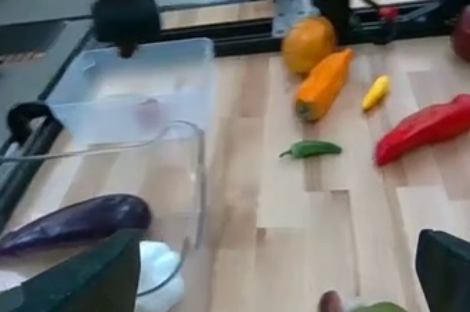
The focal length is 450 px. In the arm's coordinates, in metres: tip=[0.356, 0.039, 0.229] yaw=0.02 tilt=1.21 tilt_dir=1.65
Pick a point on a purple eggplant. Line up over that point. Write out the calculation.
Purple eggplant: at (90, 220)
Spot straight below the gripper: below the image
Gap right in the image ≈ -0.182 m
Gap up in the image ≈ 0.209 m
Image right, in the arm's axes = (cos(yaw), sin(yaw)) = (cos(0.02), sin(0.02)) = (1.000, 0.020)
Image up, in the arm's axes = (-sin(yaw), cos(yaw)) = (-0.020, 1.000)
Move = gap right * image right + gap up * image up = -0.182 * (1.000, 0.020) + 0.209 * (-0.020, 1.000) = (-0.186, 0.205) m
Target = tip + move = (0.356, 0.039) + (-0.186, 0.205) = (0.170, 0.244) m
Length of the move = sqrt((-0.186)^2 + 0.205^2) = 0.277 m
Lined up before moving (within 0.02 m)? 0.277 >= 0.02, so no
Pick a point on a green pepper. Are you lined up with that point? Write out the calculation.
Green pepper: at (306, 149)
Spot straight below the gripper: below the image
Gap right in the image ≈ 0.023 m
Gap up in the image ≈ 0.303 m
Image right, in the arm's axes = (cos(yaw), sin(yaw)) = (cos(0.02), sin(0.02)) = (1.000, 0.020)
Image up, in the arm's axes = (-sin(yaw), cos(yaw)) = (-0.020, 1.000)
Move = gap right * image right + gap up * image up = 0.023 * (1.000, 0.020) + 0.303 * (-0.020, 1.000) = (0.017, 0.303) m
Target = tip + move = (0.356, 0.039) + (0.017, 0.303) = (0.373, 0.342) m
Length of the move = sqrt(0.017^2 + 0.303^2) = 0.303 m
Lined up (within 0.02 m)? 0.303 >= 0.02, so no
